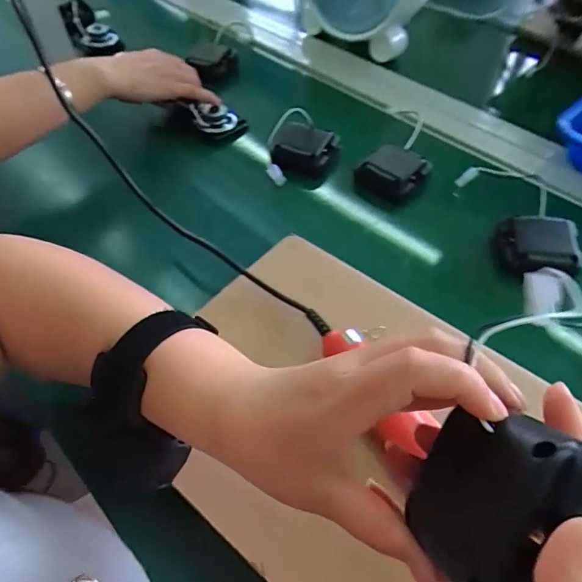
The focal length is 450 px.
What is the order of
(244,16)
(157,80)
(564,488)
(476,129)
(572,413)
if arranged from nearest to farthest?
1. (564,488)
2. (572,413)
3. (157,80)
4. (476,129)
5. (244,16)

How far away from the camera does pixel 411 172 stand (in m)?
0.523

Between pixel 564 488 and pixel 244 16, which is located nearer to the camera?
pixel 564 488

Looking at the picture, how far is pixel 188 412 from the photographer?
23.2 centimetres

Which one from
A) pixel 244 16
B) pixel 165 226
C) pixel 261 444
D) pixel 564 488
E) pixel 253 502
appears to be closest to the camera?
pixel 564 488

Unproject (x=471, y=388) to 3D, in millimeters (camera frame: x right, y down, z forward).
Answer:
(66, 36, 165)

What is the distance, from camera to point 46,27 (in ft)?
2.010

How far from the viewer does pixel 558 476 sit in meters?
0.144

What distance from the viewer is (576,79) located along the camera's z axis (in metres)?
0.693

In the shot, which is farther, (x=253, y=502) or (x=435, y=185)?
(x=435, y=185)

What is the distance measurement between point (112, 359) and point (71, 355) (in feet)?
0.156

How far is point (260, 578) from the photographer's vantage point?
0.283 meters

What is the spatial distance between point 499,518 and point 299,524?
0.181 meters

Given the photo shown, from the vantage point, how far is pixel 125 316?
0.276 m

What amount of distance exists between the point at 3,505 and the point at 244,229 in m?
0.383

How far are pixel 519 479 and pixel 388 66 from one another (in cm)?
70.4

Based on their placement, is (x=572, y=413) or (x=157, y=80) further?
(x=157, y=80)

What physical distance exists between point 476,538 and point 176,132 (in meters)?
0.571

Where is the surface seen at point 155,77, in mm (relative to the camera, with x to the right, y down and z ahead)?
(-161, -254, 535)

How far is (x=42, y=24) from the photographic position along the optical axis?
1.996ft

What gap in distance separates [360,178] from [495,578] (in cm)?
45.0

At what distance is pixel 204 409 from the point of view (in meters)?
0.226

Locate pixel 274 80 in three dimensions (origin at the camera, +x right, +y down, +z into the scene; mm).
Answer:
(-28, -367, 786)
